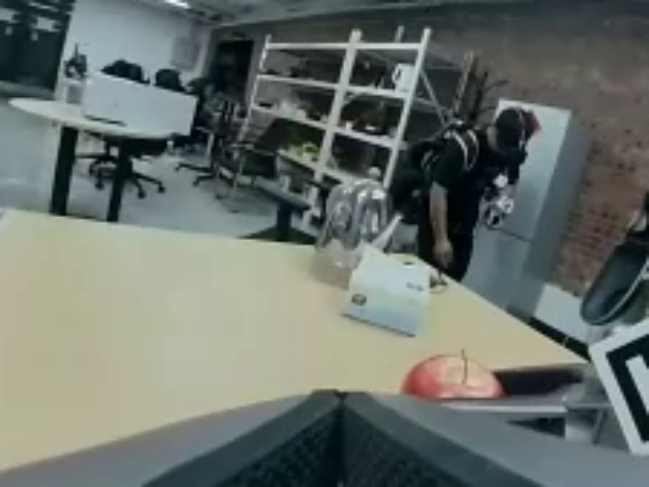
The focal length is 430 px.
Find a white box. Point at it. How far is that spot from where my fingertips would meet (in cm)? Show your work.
Where the fingertips would meet: pixel (362, 384), depth ≈ 11.0 cm
White box: pixel (387, 292), depth ≈ 69.5 cm
Forward = object depth − fingertip depth = 69.5 − 11.0 = 58.5 cm
Right of the fingertips ≈ 8.2 cm
Down from the fingertips ≈ 12.3 cm
Total distance = √(forward² + right² + down²) = √(58.5² + 8.2² + 12.3²) = 60.3 cm
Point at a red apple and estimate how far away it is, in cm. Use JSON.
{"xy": [451, 376], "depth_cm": 29.7}
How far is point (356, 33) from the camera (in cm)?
404.8
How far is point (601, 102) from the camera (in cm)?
281.5
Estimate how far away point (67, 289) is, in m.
0.533
